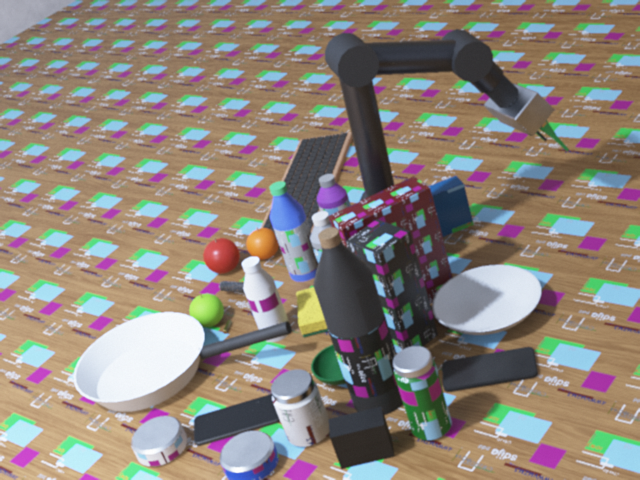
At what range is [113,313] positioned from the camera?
2084 millimetres

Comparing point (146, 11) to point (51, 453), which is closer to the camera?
point (51, 453)

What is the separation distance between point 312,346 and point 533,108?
1.813ft

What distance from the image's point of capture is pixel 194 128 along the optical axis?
275.0 cm

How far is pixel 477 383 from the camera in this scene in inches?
63.25

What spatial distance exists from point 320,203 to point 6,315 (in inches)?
27.79

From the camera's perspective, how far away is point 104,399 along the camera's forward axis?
1.843 m

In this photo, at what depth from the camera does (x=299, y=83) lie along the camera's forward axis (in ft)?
9.223

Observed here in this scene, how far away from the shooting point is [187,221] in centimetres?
232.5

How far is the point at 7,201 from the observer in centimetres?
268.4

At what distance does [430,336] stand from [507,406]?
8.57 inches

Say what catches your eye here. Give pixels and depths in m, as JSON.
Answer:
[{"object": "bottle", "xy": [263, 296], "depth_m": 1.806}, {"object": "pan", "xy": [153, 359], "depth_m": 1.905}]

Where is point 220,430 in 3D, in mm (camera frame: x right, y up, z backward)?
(-158, -303, -1679)

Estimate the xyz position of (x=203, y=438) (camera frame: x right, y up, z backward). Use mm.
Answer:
(-184, -314, -1674)

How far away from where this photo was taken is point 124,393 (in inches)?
72.49

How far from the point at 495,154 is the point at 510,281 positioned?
487mm

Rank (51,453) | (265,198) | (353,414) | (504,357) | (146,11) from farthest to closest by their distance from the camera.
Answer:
(146,11)
(265,198)
(51,453)
(504,357)
(353,414)

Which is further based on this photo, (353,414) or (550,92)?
(550,92)
